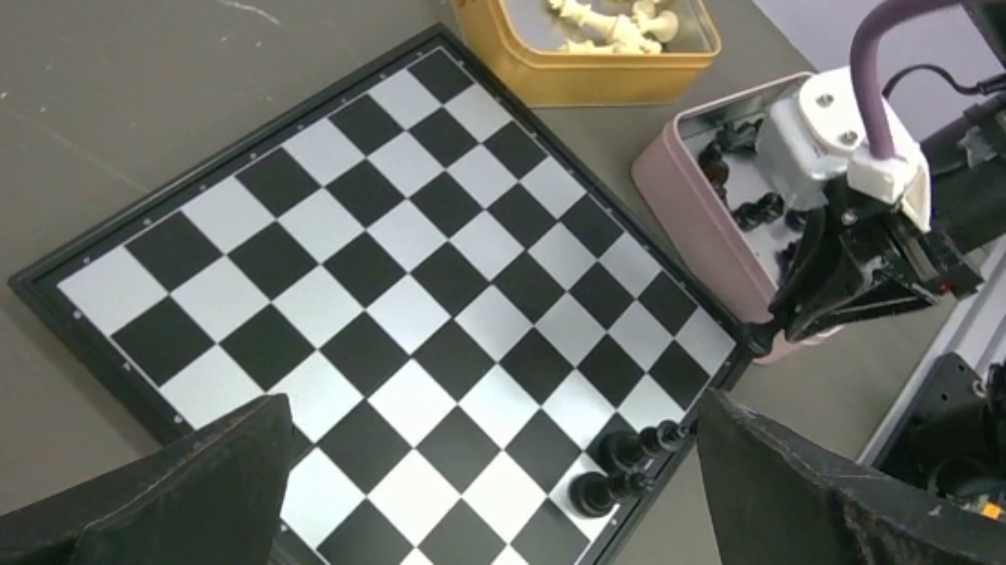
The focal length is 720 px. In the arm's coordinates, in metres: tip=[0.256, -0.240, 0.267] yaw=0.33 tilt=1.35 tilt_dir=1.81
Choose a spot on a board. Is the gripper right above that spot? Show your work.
Board: at (401, 262)
Spot straight below the gripper: (334, 558)
Gap right in the image ≈ 0.022 m
Gap up in the image ≈ 0.165 m
Image right, in the arm's axes = (cos(yaw), sin(yaw)) = (cos(0.33), sin(0.33)) = (0.946, 0.324)
Image up, in the arm's axes = (-sin(yaw), cos(yaw)) = (-0.324, 0.946)
Move = gap right * image right + gap up * image up = 0.022 * (0.946, 0.324) + 0.165 * (-0.324, 0.946) = (-0.033, 0.163) m
New position = tip + move = (0.256, -0.240) + (-0.033, 0.163) = (0.223, -0.077) m
Distance to move = sqrt((-0.033)^2 + 0.163^2) = 0.166 m
Lined up (within 0.02 m)? 0.166 >= 0.02, so no
